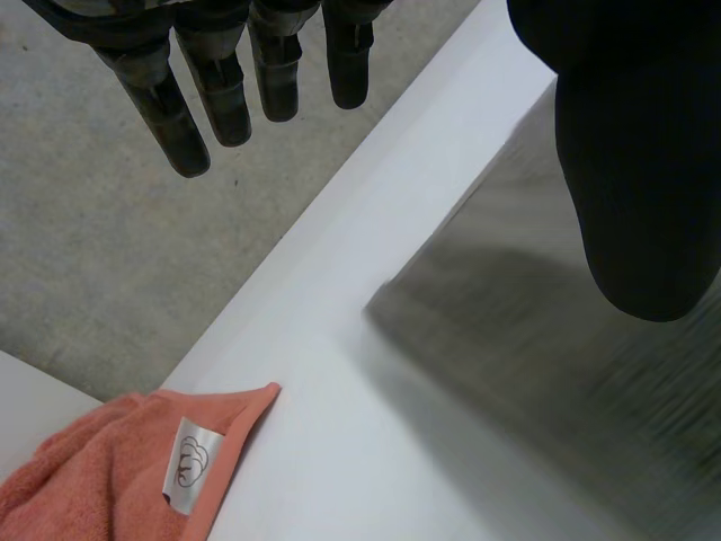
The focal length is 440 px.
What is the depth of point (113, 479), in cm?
35.6
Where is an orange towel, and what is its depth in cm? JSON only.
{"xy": [90, 485], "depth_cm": 34.3}
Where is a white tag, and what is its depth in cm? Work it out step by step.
Pixel: (186, 464)
Edge pixels: (170, 460), (205, 475)
Size in pixels = √((205 - 170)² + (475 - 460)²) = 38 px
Physical size ≈ 2.5 cm
Depth = focal length · physical size / size in pixels = 440 · 2.5 / 38 = 28.9 cm
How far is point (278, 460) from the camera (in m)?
0.261
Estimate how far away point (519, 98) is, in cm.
32.7
